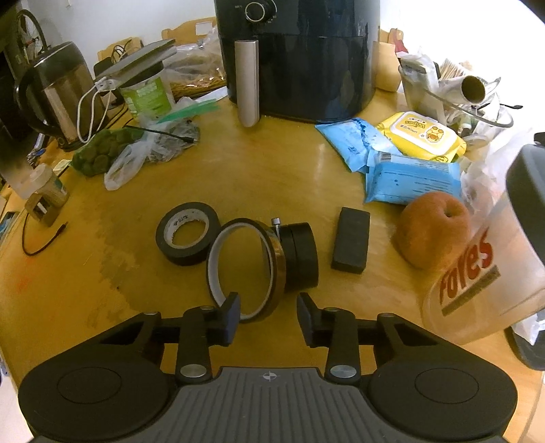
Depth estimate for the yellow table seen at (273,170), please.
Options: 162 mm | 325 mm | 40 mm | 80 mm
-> 325 mm
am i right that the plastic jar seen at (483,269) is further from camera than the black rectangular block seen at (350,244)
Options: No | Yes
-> No
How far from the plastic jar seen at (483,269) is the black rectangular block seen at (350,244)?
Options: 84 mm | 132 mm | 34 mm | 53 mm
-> 132 mm
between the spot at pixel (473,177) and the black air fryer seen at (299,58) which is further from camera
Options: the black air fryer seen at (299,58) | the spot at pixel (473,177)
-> the black air fryer seen at (299,58)
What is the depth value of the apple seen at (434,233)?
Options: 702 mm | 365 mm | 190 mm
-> 190 mm
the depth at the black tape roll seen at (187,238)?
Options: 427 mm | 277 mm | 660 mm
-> 277 mm
